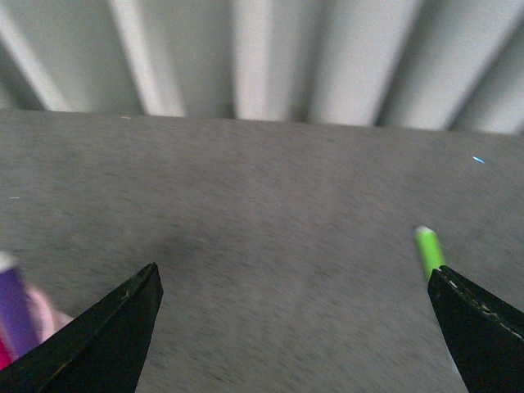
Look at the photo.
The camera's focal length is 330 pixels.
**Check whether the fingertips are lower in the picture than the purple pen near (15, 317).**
no

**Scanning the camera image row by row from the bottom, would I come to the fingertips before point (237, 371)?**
no

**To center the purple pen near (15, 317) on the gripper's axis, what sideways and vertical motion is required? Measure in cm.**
14.0 cm left, 7.1 cm down

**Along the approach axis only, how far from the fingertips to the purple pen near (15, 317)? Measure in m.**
0.042 m

